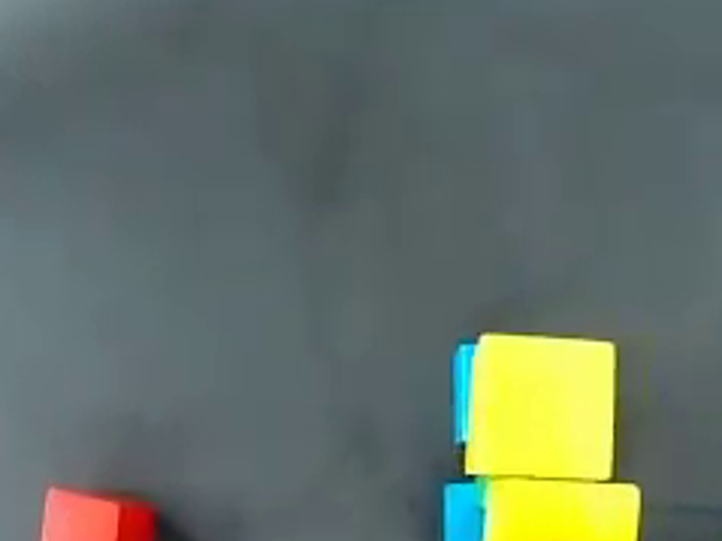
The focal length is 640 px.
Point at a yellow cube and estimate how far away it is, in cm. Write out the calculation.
Location: (542, 388)
Edge pixels: (471, 404), (613, 410)
Apparent size = √((613 - 471)² + (410 - 404)²) = 142 px
Real size ≈ 3.1 cm
Depth = focal length × real size / apparent size = 640 × 3.1 / 142 = 14.0 cm
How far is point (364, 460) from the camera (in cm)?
21.9
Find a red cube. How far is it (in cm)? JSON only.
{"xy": [98, 539], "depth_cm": 18.4}
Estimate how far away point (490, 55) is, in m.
0.257
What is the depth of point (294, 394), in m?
0.225
